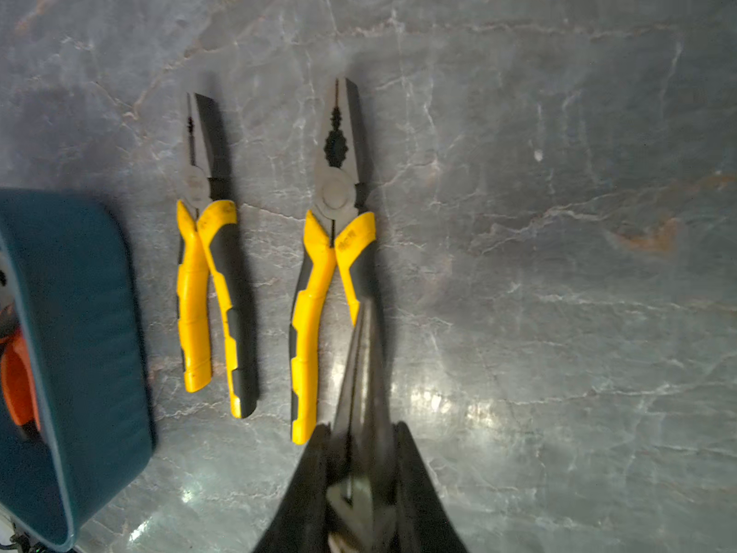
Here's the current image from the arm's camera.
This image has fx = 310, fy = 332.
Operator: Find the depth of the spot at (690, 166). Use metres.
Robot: ~0.107 m
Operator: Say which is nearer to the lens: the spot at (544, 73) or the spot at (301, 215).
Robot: The spot at (544, 73)
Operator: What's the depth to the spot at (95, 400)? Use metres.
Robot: ~0.202 m
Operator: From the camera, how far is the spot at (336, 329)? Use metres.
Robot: ~0.171 m
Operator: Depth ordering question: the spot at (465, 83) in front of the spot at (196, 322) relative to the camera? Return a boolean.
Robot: True
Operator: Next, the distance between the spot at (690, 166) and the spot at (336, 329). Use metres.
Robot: ~0.153 m
